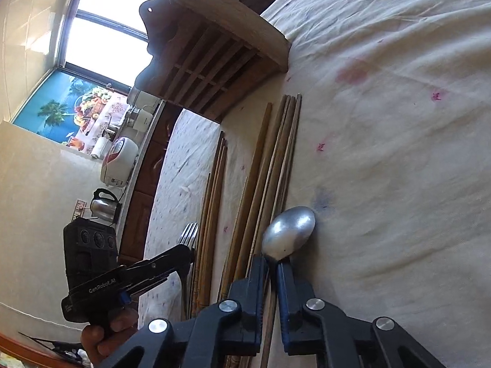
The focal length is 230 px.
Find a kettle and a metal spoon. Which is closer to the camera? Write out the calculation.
Kettle: pixel (102, 207), depth: about 120.2 cm
Metal spoon: pixel (290, 229), depth: about 11.5 cm
Compare the depths: 11.5 < 120.2
Closer to the camera: metal spoon
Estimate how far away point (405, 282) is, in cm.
7.3
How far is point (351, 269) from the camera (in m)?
0.095
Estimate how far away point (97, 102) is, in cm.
167.0
